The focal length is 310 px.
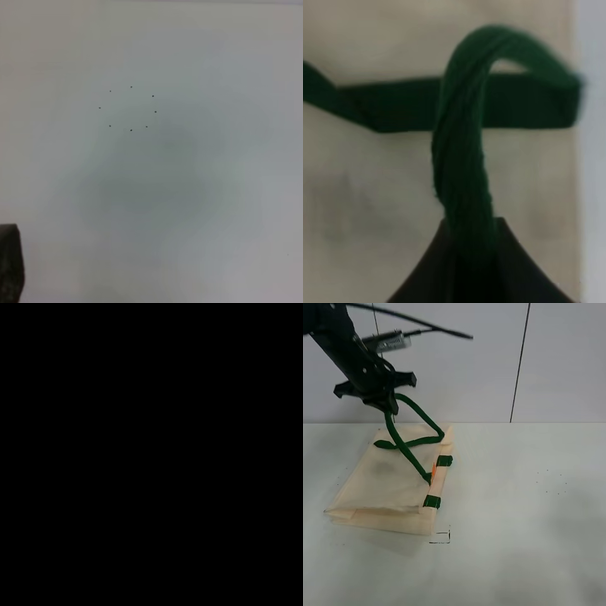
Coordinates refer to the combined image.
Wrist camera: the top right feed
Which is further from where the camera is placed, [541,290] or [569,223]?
[569,223]

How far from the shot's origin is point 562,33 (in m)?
0.33

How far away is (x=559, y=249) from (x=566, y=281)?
35 millimetres

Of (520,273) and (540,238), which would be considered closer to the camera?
(520,273)

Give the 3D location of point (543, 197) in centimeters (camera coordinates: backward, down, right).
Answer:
(-32.5, 4.8, 9.2)

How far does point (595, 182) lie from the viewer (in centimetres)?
33.8

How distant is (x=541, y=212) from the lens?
0.33 metres

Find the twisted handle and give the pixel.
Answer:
(461, 158)

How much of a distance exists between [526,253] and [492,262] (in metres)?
0.01

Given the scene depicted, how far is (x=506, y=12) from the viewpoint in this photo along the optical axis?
1.045 ft

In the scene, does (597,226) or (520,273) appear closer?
(520,273)

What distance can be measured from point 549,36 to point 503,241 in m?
0.29

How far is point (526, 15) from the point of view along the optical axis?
12.77 inches

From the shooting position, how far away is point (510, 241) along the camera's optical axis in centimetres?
10.3

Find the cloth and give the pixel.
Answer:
(351, 189)

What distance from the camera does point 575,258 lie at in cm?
33.4

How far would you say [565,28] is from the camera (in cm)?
33.6

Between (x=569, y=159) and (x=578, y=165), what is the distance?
1.6 centimetres

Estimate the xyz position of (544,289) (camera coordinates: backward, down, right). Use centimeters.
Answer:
(-7.9, 3.4, 2.2)
